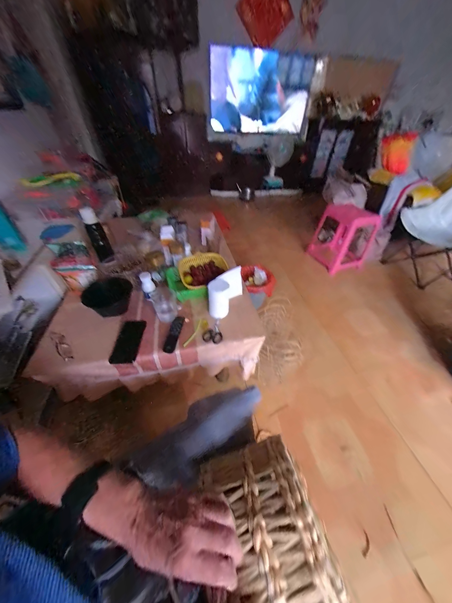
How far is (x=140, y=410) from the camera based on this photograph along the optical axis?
725mm

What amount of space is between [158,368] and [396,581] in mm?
948

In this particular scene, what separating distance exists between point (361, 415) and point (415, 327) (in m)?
0.73

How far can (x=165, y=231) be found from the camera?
3.102ft

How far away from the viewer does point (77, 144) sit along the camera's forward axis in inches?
58.96

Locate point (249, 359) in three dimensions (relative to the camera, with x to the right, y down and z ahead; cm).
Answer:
(8.3, 20.8, 72.9)

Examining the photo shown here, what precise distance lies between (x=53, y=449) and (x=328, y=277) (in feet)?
5.93

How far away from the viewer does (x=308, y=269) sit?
1.74 m

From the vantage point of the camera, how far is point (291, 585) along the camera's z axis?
10.44 inches

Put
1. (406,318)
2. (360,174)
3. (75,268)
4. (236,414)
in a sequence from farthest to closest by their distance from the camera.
(360,174) → (406,318) → (75,268) → (236,414)

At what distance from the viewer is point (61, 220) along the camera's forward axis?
109.3cm

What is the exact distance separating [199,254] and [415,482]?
1134 mm

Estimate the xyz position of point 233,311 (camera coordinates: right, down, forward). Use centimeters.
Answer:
(3.3, 4.7, 93.9)

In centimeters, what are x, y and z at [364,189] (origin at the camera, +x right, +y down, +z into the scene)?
(137.7, -110.8, 200.9)

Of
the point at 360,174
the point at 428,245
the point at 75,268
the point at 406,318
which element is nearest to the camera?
the point at 75,268

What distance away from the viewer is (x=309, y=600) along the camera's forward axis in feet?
0.86

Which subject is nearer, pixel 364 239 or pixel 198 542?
pixel 198 542

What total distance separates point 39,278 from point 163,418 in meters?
0.75

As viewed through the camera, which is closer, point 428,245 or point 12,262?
point 12,262

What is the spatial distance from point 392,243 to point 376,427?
1701 mm

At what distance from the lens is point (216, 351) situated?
0.69 m

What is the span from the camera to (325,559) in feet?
0.88

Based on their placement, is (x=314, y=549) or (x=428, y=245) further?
(x=428, y=245)
